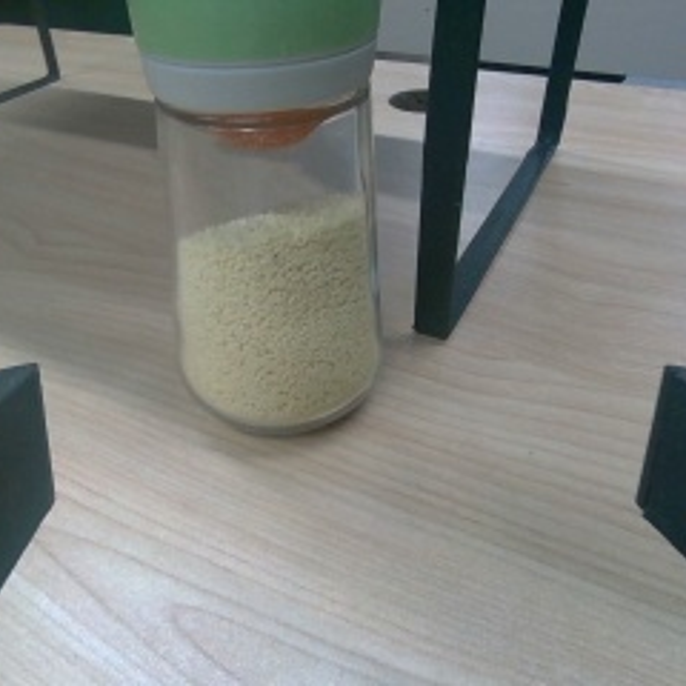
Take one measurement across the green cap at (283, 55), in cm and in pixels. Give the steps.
True size ≈ 4.9 cm
Edges: (144, 55), (373, 55)
Size in pixels = 373 − 144 = 229 px
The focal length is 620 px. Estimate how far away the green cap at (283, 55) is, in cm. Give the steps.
Depth = focal length × true size / size in pixels = 620 × 4.9 / 229 = 13.3 cm
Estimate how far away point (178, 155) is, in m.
0.148
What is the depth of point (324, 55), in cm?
12.6
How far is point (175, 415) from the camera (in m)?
0.202
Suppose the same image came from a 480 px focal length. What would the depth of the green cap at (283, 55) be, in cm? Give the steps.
Depth = focal length × true size / size in pixels = 480 × 4.9 / 229 = 10.3 cm
